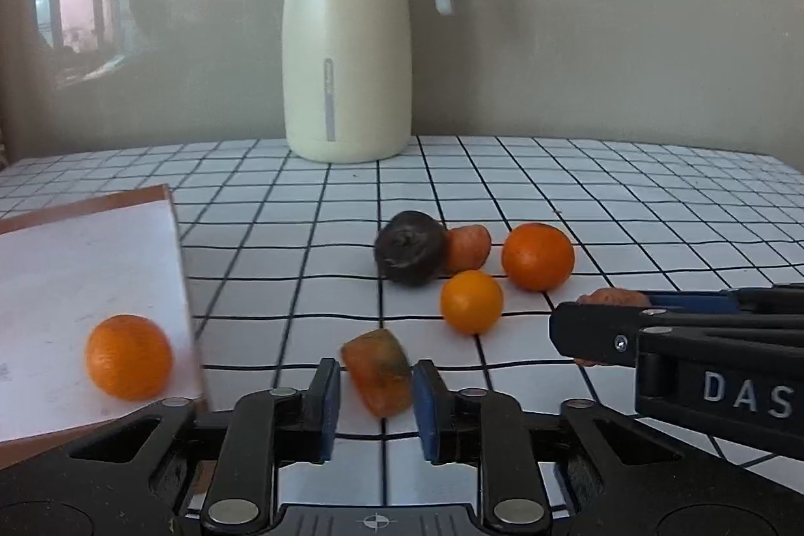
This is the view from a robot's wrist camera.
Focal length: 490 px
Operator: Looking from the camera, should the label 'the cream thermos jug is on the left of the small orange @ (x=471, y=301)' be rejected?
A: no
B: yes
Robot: A: no
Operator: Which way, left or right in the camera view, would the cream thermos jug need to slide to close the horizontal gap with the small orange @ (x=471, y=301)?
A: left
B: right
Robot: B: right
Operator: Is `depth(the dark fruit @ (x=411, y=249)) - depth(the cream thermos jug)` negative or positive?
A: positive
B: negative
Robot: B: negative
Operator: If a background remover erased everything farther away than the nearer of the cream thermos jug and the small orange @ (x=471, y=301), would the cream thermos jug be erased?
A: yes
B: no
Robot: A: yes
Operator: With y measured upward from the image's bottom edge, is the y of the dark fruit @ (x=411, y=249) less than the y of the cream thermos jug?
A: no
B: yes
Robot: B: yes
